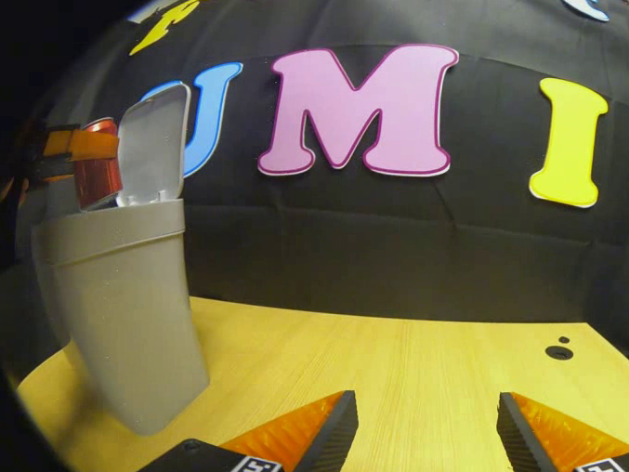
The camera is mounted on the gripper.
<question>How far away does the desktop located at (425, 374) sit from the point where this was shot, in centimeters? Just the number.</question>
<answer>41.3</answer>
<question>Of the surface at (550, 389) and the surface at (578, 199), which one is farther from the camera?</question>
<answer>surface at (578, 199)</answer>
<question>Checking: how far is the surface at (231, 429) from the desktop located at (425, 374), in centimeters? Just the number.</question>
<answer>32.5</answer>
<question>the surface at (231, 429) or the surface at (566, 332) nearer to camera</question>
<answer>surface at (231, 429)</answer>
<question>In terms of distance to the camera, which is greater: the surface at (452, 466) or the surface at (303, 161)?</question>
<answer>surface at (303, 161)</answer>
